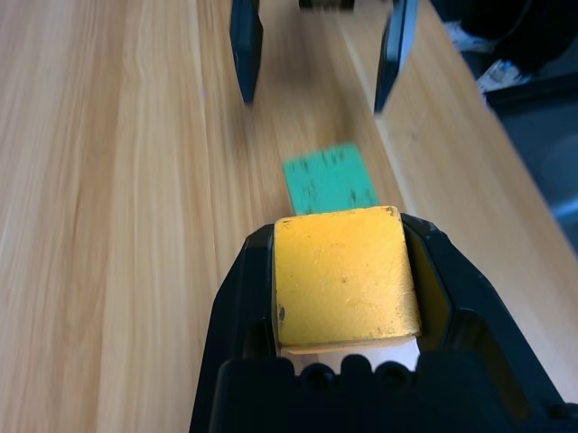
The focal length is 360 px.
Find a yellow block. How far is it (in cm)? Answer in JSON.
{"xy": [344, 283], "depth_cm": 10.8}
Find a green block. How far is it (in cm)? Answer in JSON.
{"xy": [328, 180], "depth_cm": 17.9}
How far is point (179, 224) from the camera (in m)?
0.27
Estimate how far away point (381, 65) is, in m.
0.20
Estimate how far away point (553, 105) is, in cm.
110.7
